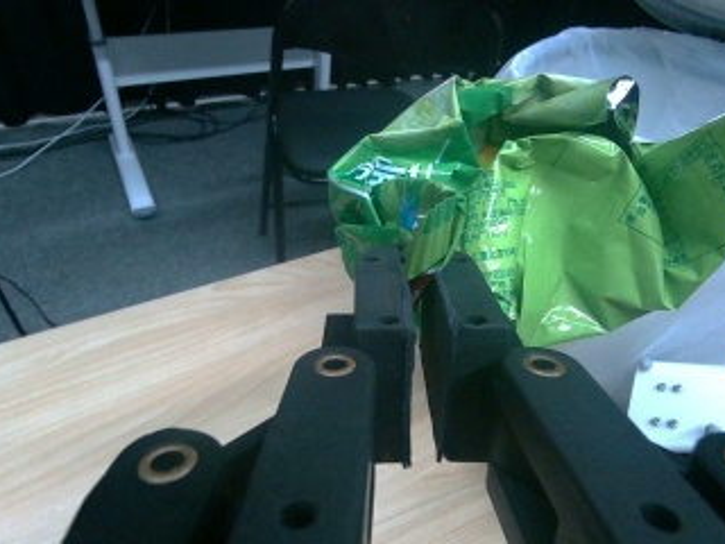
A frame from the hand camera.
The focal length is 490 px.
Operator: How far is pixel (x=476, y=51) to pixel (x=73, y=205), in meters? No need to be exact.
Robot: 1.26
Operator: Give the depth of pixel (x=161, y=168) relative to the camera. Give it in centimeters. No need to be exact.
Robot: 168
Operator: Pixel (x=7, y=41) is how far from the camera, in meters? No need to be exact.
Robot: 1.56
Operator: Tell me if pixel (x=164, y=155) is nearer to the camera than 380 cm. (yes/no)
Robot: Yes.
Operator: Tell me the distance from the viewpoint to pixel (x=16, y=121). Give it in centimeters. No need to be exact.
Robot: 172
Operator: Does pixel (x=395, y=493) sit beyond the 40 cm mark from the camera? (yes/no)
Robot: No.
